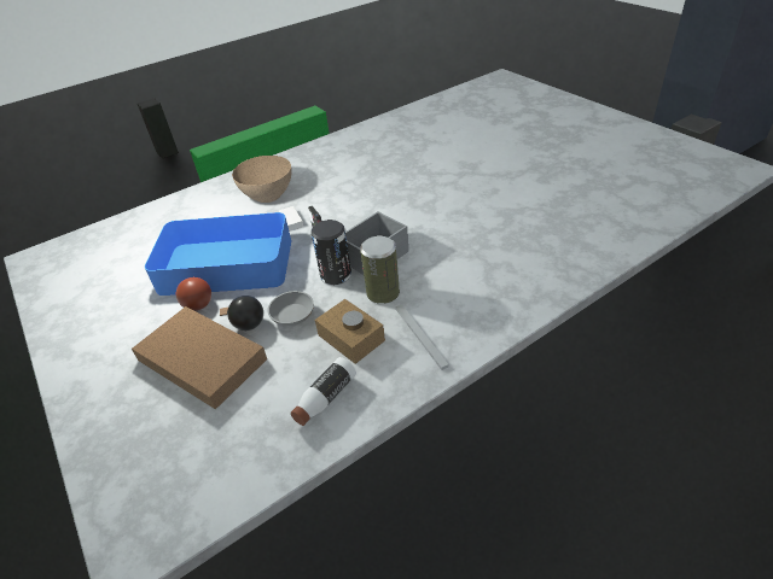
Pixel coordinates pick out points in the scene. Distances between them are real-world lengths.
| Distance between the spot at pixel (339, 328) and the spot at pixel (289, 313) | 142 mm |
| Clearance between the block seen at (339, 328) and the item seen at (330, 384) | 25 mm |
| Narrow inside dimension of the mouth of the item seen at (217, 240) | 171 mm |
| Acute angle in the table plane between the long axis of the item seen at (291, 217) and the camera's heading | 20 degrees |
